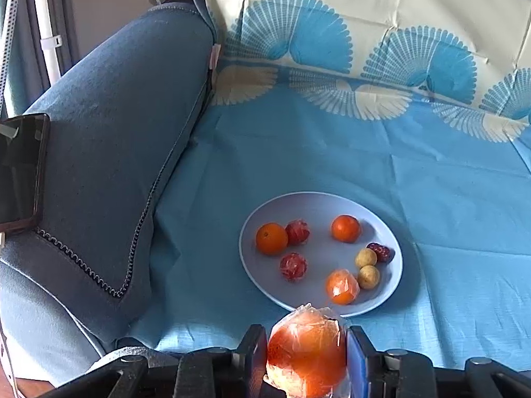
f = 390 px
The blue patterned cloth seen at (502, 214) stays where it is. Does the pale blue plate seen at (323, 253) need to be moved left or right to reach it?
right

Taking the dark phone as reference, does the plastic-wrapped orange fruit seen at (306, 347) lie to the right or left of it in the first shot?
right

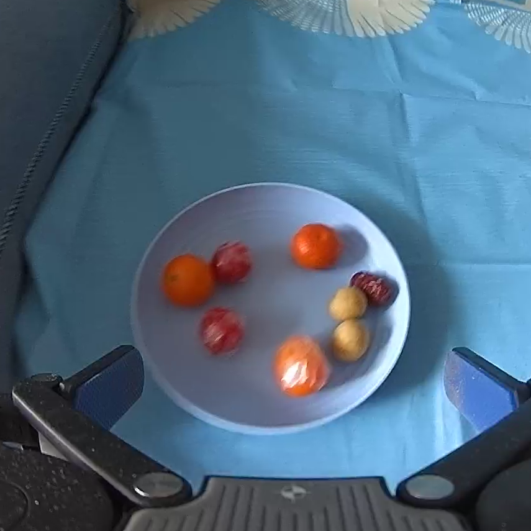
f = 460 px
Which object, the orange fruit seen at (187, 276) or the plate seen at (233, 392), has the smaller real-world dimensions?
the orange fruit

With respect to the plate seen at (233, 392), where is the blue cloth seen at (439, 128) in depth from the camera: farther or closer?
farther

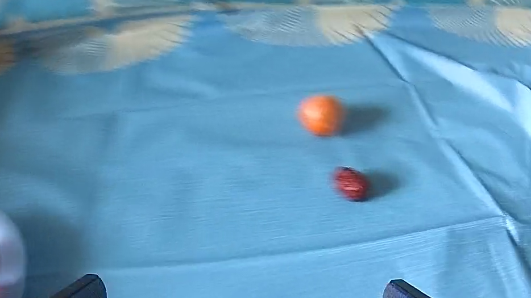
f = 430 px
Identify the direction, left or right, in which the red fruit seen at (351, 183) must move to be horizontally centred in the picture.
left

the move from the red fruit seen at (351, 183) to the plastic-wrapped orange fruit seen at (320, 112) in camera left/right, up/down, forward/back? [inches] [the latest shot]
left by 0.5 inches, up by 2.4 inches and forward by 2.1 inches

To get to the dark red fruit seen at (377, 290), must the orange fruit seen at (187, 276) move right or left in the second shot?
right

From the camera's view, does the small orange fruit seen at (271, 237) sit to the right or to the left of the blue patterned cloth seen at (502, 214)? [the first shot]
left

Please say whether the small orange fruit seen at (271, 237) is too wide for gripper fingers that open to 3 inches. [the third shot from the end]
no

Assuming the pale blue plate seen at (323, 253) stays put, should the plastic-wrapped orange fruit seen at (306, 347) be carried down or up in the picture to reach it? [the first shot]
up

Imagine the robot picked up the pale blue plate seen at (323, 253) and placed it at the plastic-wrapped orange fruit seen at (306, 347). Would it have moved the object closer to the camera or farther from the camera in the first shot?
closer

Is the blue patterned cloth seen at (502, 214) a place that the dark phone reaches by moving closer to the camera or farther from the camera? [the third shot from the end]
farther

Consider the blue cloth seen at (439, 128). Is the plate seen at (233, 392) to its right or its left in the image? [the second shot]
left

